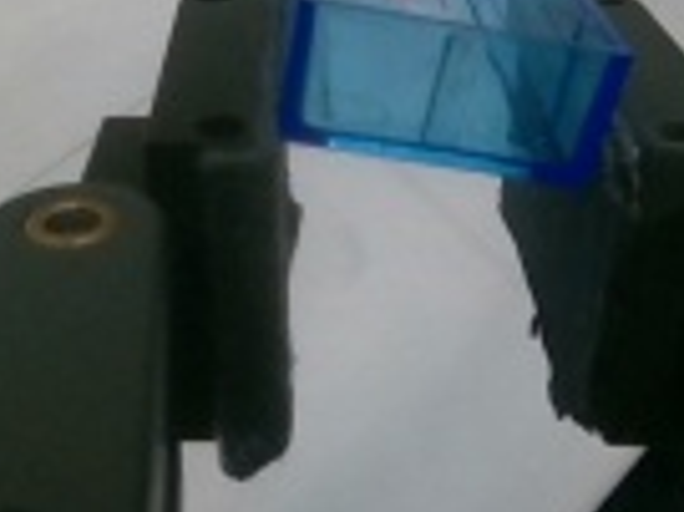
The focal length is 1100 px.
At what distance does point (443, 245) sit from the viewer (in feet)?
0.670

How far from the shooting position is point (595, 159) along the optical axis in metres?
0.090

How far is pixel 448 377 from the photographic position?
7.64 inches

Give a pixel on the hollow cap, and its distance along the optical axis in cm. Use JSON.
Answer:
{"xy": [443, 27], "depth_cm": 8.6}

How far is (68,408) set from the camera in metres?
0.062

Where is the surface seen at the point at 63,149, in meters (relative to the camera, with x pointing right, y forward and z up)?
(-0.051, 0.198, 0.020)

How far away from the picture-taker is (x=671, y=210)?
0.282 feet

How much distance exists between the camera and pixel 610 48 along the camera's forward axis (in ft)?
0.281

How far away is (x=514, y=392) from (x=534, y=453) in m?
0.011

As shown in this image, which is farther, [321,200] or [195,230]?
[321,200]

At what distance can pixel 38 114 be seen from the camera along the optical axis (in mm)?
200

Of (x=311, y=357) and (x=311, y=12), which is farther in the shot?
(x=311, y=357)

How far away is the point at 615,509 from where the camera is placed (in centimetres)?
19.3

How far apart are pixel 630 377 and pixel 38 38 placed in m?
0.149

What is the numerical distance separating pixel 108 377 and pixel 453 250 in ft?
0.473

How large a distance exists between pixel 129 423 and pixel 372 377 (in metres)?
0.132

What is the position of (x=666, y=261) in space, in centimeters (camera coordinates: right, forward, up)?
(2.6, 8.8, 0.0)

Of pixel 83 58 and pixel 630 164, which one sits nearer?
pixel 630 164
